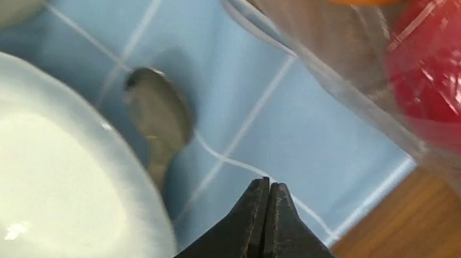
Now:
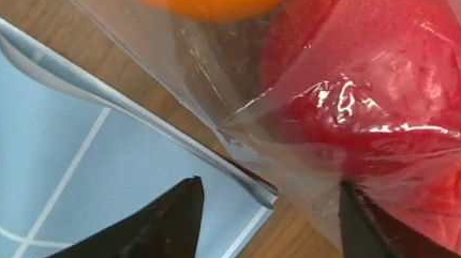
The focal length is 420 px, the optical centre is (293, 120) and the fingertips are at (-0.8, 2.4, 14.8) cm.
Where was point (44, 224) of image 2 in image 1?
[236, 146]
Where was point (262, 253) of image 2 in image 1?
[406, 201]
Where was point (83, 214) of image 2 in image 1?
[266, 145]
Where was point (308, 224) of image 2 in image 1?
[447, 184]
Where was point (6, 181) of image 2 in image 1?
[214, 109]
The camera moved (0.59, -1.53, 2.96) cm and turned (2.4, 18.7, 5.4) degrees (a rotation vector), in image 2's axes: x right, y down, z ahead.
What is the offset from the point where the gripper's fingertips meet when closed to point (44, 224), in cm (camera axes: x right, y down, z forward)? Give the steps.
Match in image 1: (236, 146)
Lens distortion: too large to triangulate
Depth: about 18.3 cm
Right of the camera: about -11.0 cm
Down from the camera: about 4.6 cm
Offset = (right, down, depth) - fingertips = (-11.0, 4.6, 18.3) - (-0.8, 2.4, 14.8) = (-10.2, 2.2, 3.5) cm
Between the fingers? no
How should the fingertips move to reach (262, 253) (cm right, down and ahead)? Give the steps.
Match in image 1: (406, 201)
Lens distortion: small
Without the rotation = (406, 201) rotated by (-2.4, -18.7, -5.4) degrees = (274, 212)
Shift in y = 212 - 253 = -41 px
Pixels from centre = 212 - 120 = 92 px
Depth = (focal length * move down - pixels from centre * move ahead) / shift = (420 * (-1.53) - 92 * 2.96) / (-41) = (-642.6 - 272.32) / (-41) = -914.92 / (-41) = 22.3 cm
Right of the camera = (x - centre x) * depth / focal length = (262 - 293) * 22.3 / 420 = -1.6 cm
Down from the camera = (y - centre y) * depth / focal length = (253 - 120) * 22.3 / 420 = 7.1 cm
Offset = (right, down, depth) - fingertips = (-1.6, 7.1, 22.3) - (-0.8, 2.4, 14.8) = (-0.8, 4.7, 7.5) cm
Between the fingers? no
